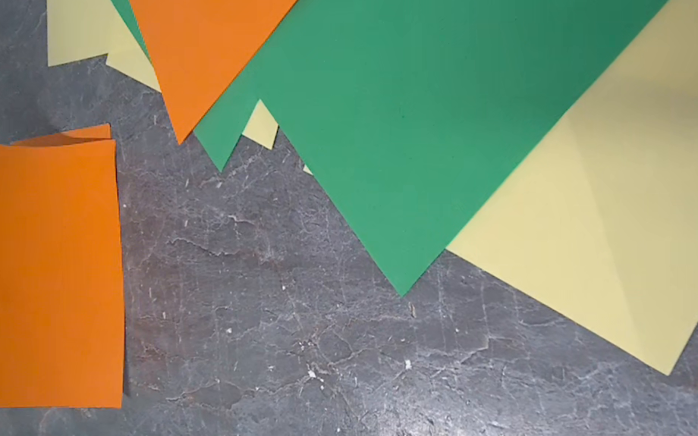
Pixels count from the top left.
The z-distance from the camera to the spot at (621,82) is seven inches.
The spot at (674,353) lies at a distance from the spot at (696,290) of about one inch.
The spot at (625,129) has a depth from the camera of seven inches.
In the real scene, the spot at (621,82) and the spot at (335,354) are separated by seven inches, point to point.
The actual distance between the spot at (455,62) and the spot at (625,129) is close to three inches.
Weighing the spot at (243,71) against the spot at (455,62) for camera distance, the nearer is the spot at (455,62).
